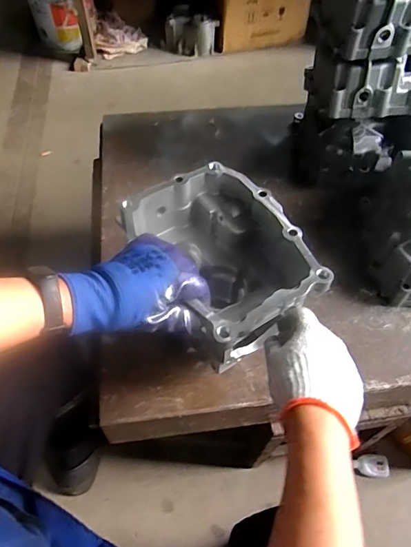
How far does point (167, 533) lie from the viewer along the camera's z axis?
820 mm

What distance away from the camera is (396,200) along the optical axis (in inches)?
27.39

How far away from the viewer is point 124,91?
185.6 cm

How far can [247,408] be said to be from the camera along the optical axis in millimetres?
588

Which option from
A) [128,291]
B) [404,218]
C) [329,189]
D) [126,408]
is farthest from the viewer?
[329,189]

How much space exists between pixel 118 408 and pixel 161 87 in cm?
166.7

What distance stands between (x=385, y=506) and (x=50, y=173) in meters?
1.370

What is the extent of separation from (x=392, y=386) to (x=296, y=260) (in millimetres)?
243

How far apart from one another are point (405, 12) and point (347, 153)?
0.236 meters

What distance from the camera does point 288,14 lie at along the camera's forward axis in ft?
6.029

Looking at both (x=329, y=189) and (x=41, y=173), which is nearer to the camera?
(x=329, y=189)

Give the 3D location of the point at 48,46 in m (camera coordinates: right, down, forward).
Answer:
(-0.738, -1.069, 1.974)

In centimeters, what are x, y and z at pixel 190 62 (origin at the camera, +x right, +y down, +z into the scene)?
(-6.8, -96.5, 191.7)

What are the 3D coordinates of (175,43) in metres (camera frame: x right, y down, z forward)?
(-0.138, -1.061, 1.930)

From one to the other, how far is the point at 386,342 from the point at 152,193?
0.414m

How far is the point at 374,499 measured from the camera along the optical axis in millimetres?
857

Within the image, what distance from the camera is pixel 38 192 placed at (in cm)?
143.5

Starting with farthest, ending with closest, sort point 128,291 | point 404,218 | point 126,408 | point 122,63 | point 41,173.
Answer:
point 122,63
point 41,173
point 404,218
point 126,408
point 128,291

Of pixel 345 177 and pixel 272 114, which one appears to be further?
pixel 272 114

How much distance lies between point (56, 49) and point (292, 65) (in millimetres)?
1100

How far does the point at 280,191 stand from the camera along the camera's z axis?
0.838 metres

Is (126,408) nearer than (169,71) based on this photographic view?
Yes

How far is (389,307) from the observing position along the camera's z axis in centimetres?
67.3
